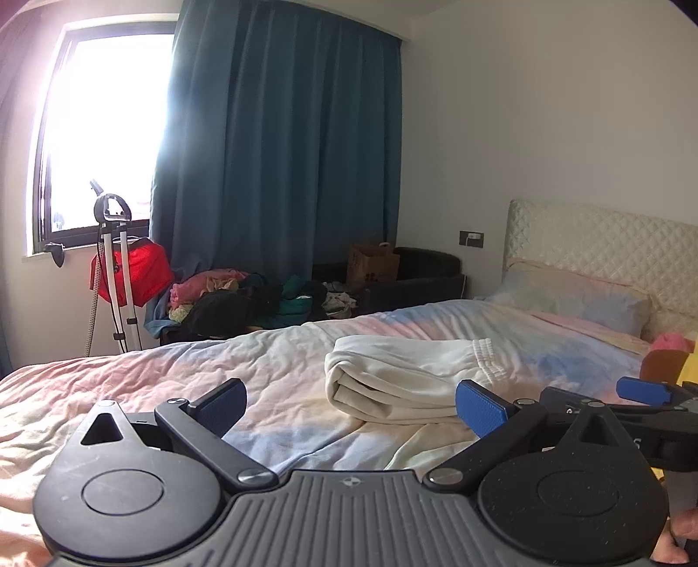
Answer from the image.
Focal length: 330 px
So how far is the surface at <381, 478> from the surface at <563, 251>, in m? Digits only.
1.492
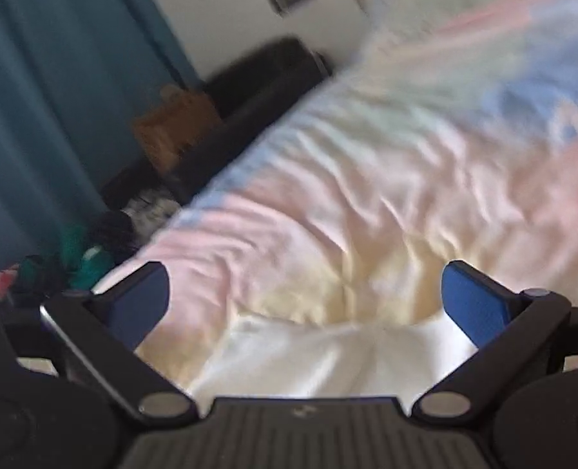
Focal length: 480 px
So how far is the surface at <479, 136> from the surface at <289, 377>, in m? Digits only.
0.323
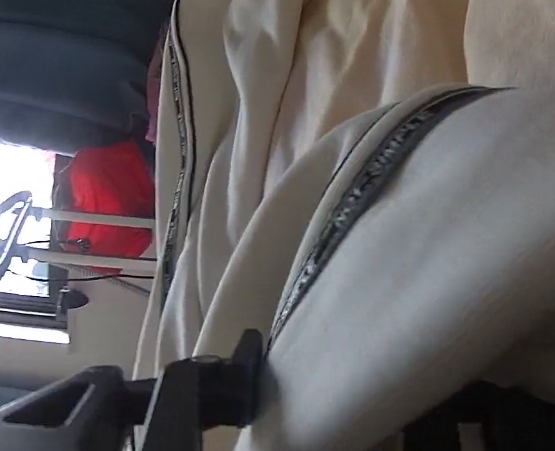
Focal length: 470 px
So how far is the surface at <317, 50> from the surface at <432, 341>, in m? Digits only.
0.267
